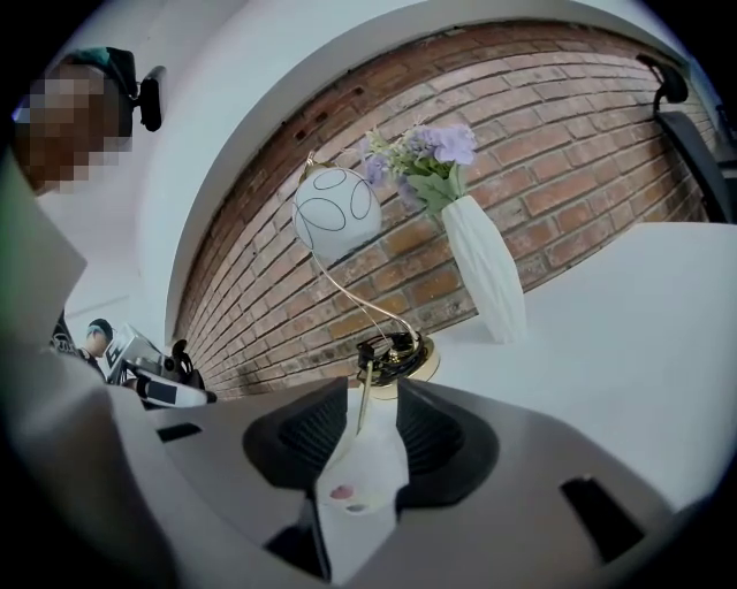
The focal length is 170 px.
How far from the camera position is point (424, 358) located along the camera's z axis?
0.253 metres

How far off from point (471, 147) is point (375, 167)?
11.5 cm

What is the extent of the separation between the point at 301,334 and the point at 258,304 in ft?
0.678

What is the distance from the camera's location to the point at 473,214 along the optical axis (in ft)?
0.618

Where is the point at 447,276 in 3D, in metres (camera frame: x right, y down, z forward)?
(0.163, -0.036, 0.347)

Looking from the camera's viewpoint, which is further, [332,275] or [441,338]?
[332,275]

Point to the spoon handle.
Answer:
[364, 397]

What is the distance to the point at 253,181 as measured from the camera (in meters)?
0.450

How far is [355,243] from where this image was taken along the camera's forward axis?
0.758 ft

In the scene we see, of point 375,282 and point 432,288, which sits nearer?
point 432,288

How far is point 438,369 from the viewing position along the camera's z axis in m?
0.255

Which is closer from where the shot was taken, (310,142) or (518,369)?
(518,369)

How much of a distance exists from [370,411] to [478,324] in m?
0.255

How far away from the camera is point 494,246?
0.186 meters

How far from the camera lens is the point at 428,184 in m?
0.190

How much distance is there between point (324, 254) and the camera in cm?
24.1

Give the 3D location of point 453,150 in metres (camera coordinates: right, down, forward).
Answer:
(0.088, -0.153, 0.143)

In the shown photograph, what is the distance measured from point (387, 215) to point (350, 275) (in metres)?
0.163
